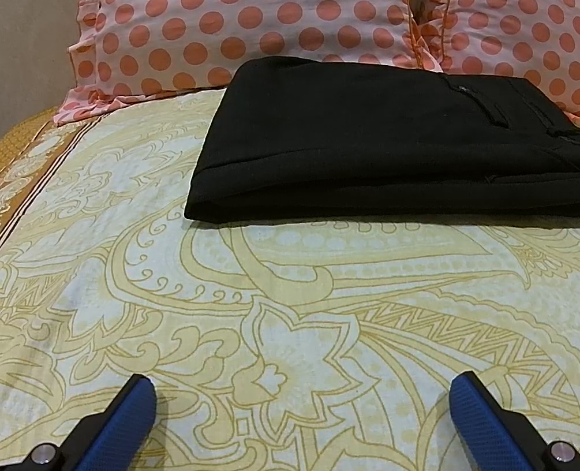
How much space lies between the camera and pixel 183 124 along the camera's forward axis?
30.9 cm

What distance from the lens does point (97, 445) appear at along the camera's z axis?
0.222ft

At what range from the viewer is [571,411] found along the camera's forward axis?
0.094 metres

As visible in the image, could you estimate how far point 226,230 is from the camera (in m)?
0.186

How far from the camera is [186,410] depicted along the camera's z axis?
110mm

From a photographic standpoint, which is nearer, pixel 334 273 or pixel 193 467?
pixel 193 467

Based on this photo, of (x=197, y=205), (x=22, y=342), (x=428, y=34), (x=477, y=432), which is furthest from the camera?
(x=428, y=34)

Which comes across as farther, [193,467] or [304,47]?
[304,47]

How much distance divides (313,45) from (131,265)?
33.4 cm

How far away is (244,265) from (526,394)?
13.6 cm

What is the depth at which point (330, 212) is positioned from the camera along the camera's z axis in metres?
0.193

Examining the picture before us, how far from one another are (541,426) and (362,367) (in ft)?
0.249

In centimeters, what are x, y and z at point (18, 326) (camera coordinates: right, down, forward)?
(-14.0, 4.1, 13.8)

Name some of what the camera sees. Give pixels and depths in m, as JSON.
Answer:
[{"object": "yellow patterned bedsheet", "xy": [306, 307], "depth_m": 0.145}]

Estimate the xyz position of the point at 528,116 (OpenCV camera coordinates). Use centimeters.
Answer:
(21.5, -11.8, 26.0)

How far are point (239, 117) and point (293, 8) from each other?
0.218m

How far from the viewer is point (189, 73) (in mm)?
391

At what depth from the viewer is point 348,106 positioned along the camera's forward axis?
25.8 cm
